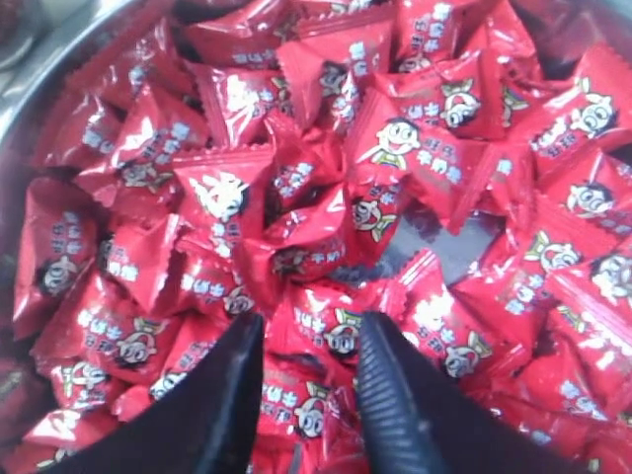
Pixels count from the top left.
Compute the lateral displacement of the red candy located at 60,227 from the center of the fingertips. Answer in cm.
From here, 7.5 cm to the left.
